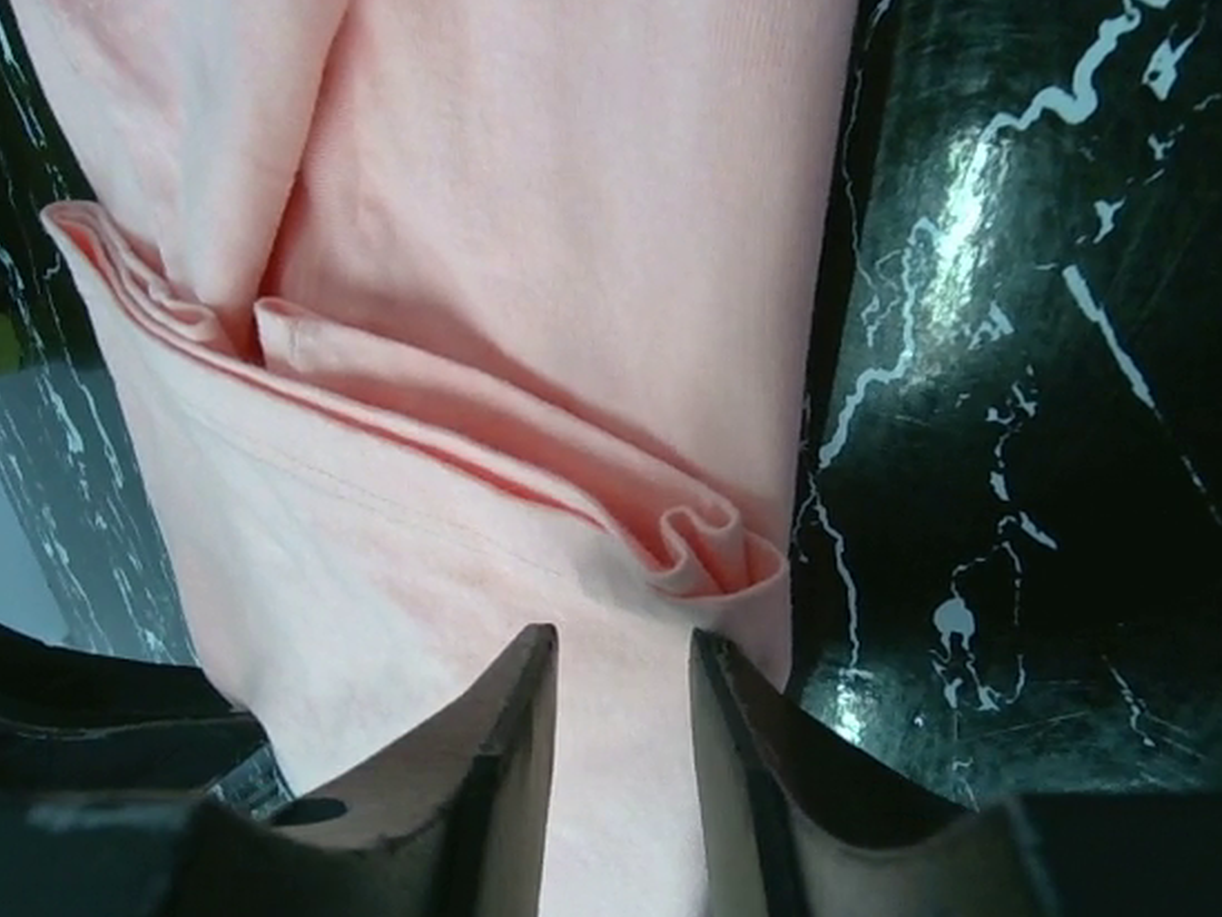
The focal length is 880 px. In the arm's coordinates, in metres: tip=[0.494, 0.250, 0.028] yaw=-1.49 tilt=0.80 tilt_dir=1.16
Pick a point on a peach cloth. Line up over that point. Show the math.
Peach cloth: pixel (441, 261)
Going straight down, the gripper lands at: (647, 622)
Error right in the picture ≈ -0.050 m
Error up in the picture ≈ 0.054 m
Picture right, in the arm's axes = (cos(yaw), sin(yaw)) = (cos(-1.49), sin(-1.49)) = (0.081, -0.997)
Picture up, in the arm's axes = (-sin(yaw), cos(yaw)) = (0.997, 0.081)
Move = error right × picture right + error up × picture up = -0.050 × (0.081, -0.997) + 0.054 × (0.997, 0.081) = (0.050, 0.054) m
Target = tip + move = (0.494, 0.250) + (0.050, 0.054) = (0.544, 0.304) m
Length of the move = √(0.050² + 0.054²) = 0.074 m
Lined up to begin with (within 0.02 m)? 0.074 ≥ 0.02, so no
